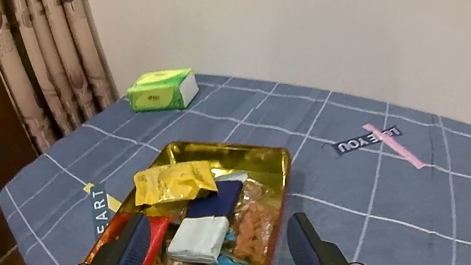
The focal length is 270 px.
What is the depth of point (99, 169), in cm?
44.1
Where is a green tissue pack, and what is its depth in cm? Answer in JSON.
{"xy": [162, 91], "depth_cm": 54.6}
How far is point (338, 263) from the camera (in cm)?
7.5
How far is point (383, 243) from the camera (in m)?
0.243
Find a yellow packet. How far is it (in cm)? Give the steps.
Position in the image: (175, 185)
Endpoints: (136, 187), (213, 177)
Apparent size = √((213 − 136)² + (187 − 177)²) = 78 px
Physical size ≈ 9.1 cm
Depth = focal length × physical size / apparent size = 270 × 9.1 / 78 = 31.5 cm
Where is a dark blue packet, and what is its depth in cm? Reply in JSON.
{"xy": [219, 200], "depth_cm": 28.6}
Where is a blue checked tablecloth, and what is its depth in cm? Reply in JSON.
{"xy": [415, 200], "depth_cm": 27.3}
